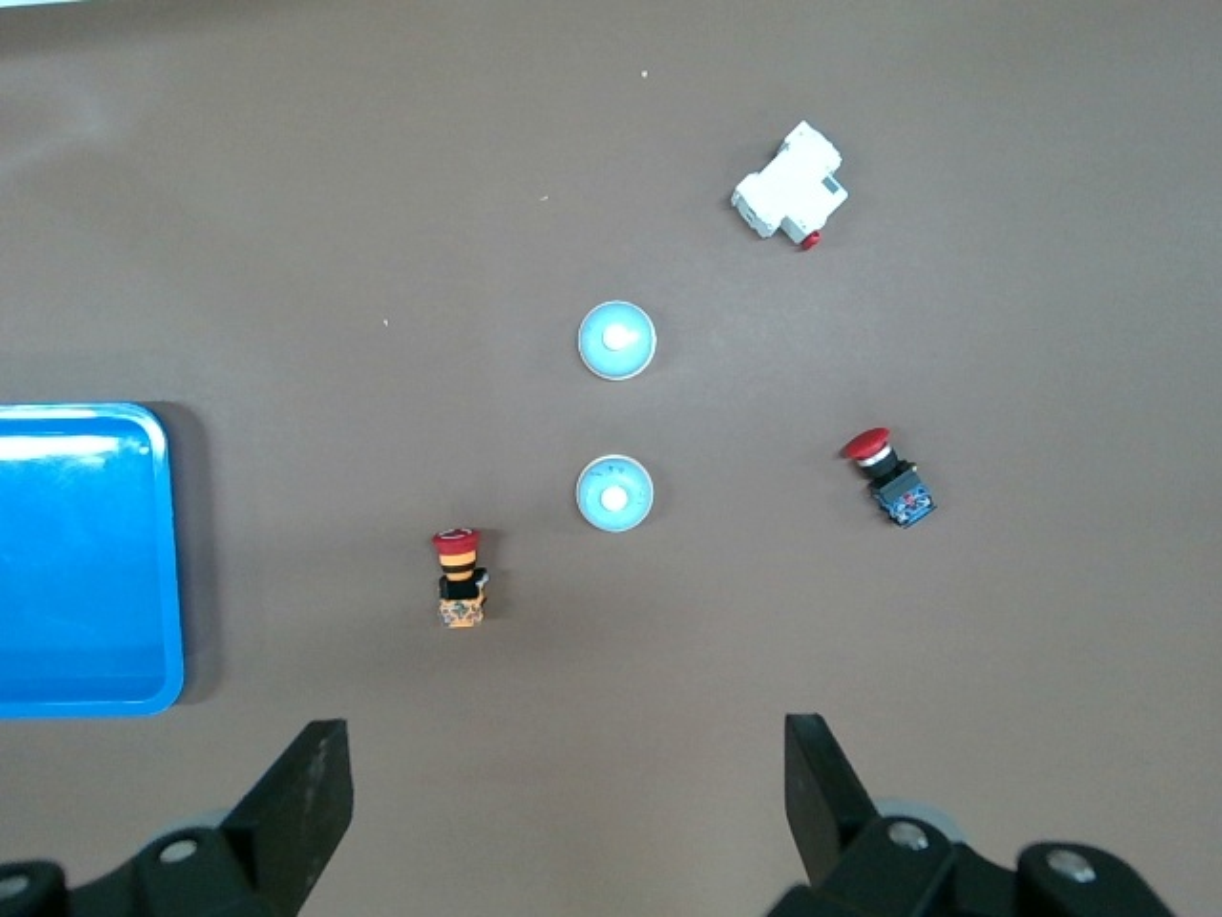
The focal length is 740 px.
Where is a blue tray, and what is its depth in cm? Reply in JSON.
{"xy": [90, 621], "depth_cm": 64.0}
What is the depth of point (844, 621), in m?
0.627
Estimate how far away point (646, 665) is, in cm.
63.5
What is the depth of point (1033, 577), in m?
0.620
